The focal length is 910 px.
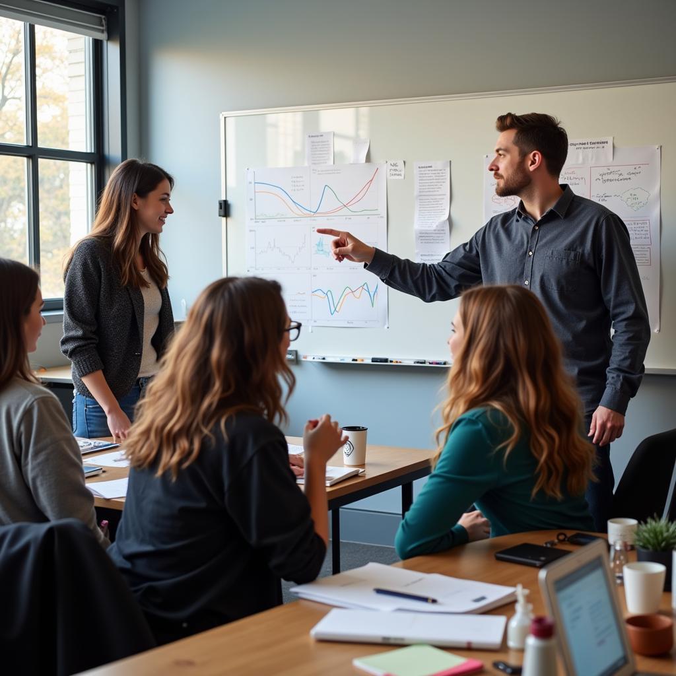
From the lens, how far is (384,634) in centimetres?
131

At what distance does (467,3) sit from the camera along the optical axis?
402 cm

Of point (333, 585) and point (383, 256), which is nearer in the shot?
point (333, 585)

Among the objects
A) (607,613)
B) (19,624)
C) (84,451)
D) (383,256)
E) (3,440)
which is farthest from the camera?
(383,256)

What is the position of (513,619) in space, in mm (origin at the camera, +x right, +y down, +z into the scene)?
(253, 405, 1303)

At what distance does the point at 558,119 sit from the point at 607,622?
3017 mm

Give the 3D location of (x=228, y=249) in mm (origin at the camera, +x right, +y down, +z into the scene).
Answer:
(-560, -452, 4645)

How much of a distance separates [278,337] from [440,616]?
0.59 metres

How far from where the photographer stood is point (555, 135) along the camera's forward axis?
10.1ft

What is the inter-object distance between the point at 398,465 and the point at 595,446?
647 mm

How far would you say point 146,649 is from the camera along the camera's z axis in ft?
4.66

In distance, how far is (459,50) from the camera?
13.3ft

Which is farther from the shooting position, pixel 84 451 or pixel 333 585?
pixel 84 451

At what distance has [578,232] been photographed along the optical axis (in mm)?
2920

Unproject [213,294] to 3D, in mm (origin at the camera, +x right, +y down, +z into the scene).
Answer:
(-229, -80, 1670)

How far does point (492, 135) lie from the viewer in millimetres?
3951

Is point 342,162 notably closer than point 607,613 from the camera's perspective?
No

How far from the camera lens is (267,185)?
450 cm

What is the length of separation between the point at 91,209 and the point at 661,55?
9.82 feet

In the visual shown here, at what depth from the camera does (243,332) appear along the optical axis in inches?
64.7

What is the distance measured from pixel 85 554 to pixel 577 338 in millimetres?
1900

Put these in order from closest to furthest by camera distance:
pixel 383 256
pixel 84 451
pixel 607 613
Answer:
pixel 607 613 → pixel 84 451 → pixel 383 256

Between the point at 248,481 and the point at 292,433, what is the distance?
295 cm
